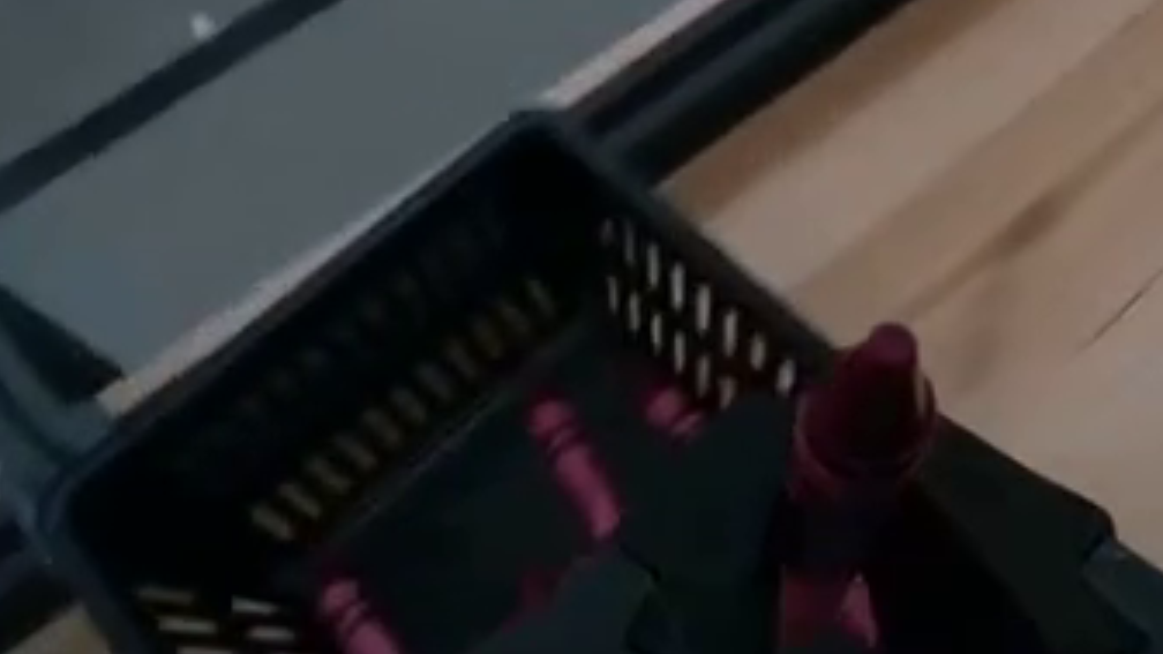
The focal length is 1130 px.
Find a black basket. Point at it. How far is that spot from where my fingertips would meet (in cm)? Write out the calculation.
Where the fingertips would meet: at (841, 451), depth: about 11.0 cm
Black basket: at (309, 465), depth: about 22.4 cm
Ahead = object depth - fingertip depth = 22.4 - 11.0 = 11.4 cm
Right of the fingertips: about -9.6 cm
Down from the fingertips: about 2.3 cm
Distance = sqrt(ahead^2 + right^2 + down^2) = sqrt(11.4^2 + (-9.6)^2 + 2.3^2) = 15.1 cm
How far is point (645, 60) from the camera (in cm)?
25.8
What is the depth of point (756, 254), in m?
0.253
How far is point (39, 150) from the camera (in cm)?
114.6
